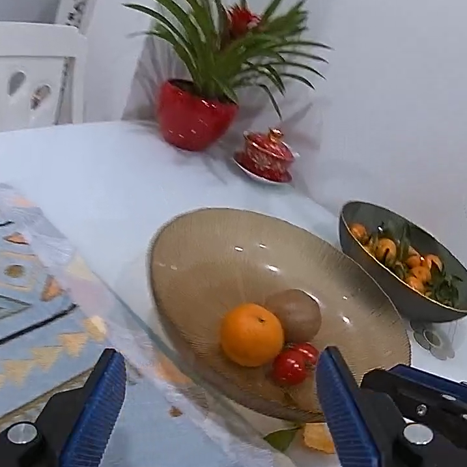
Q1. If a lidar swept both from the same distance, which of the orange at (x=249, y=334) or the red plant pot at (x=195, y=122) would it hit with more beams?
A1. the red plant pot

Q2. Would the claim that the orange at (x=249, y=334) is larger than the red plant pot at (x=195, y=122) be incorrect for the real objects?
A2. yes

